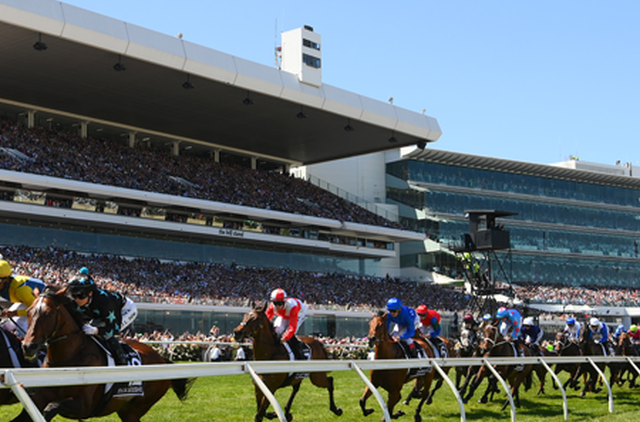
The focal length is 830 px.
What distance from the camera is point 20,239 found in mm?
34159

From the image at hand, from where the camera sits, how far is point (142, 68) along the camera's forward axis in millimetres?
33939

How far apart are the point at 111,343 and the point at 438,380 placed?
27.1 ft

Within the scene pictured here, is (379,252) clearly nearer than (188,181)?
No

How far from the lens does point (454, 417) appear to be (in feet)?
40.3

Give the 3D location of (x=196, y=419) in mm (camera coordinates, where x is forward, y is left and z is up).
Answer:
(11045, 1656, -2813)

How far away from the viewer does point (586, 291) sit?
5995 centimetres

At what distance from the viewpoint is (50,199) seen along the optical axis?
3453cm

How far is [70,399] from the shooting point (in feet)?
21.3

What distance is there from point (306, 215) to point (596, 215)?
3220cm

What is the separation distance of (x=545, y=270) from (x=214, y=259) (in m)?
30.5

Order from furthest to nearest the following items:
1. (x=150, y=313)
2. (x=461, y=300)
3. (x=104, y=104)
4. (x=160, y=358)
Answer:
(x=461, y=300) > (x=104, y=104) > (x=150, y=313) > (x=160, y=358)

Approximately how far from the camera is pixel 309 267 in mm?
46408

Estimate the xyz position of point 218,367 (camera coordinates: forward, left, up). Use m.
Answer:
(7.09, 0.88, -1.35)

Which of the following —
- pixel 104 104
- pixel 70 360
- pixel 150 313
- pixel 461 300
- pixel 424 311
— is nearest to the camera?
pixel 70 360

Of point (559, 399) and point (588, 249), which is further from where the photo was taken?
point (588, 249)

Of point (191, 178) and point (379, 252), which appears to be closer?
point (191, 178)

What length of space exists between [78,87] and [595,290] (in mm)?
41694

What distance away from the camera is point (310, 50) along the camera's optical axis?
1642 inches

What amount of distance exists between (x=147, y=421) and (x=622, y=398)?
10.5 metres

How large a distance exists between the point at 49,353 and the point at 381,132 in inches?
1524

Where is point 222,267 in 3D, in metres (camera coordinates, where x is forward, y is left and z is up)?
(40.15, 4.75, -2.77)

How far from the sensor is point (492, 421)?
39.2 ft
